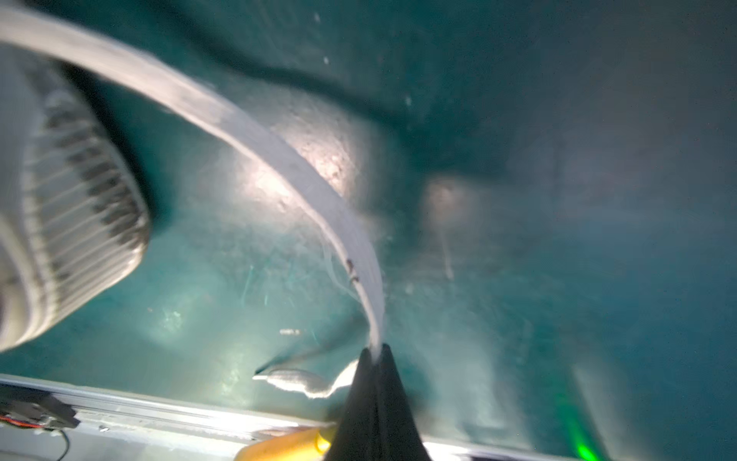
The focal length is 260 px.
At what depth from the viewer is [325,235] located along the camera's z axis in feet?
0.31

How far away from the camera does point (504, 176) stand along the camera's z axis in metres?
0.08

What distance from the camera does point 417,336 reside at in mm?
128

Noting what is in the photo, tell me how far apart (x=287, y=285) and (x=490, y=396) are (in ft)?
0.45

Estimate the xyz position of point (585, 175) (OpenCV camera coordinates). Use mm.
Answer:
(62, -9, 75)

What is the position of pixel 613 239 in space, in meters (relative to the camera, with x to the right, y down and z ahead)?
(0.080, 0.009, 0.086)

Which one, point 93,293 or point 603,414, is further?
point 603,414

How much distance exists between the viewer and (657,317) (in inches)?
4.08

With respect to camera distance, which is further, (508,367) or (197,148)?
(508,367)

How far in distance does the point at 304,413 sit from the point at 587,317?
20.3cm

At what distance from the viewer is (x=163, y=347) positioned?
0.548ft

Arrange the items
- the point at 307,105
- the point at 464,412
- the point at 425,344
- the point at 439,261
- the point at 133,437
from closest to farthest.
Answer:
1. the point at 307,105
2. the point at 439,261
3. the point at 425,344
4. the point at 464,412
5. the point at 133,437

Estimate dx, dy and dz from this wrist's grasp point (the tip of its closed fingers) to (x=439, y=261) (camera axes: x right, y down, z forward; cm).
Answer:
(2.7, -3.3, 0.5)

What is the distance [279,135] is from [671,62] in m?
0.10

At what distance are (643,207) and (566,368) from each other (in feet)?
0.30

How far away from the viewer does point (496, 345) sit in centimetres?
12.6

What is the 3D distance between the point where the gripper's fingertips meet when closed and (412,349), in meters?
0.05

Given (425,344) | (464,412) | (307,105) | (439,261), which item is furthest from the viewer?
(464,412)

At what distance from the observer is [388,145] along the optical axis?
0.250 feet

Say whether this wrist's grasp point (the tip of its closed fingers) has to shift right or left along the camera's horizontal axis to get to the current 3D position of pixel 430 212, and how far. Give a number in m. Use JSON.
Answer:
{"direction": "right", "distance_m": 0.021}

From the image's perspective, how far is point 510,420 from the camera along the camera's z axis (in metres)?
0.17

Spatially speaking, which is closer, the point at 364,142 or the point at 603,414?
the point at 364,142

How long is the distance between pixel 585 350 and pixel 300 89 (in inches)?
6.21

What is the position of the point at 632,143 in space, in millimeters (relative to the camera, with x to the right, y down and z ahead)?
(69, -17, 69)

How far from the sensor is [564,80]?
6.3 centimetres

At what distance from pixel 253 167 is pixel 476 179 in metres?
0.07

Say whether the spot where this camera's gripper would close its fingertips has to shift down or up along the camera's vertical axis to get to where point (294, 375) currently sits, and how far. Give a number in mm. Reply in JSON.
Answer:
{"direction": "down", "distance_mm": 49}
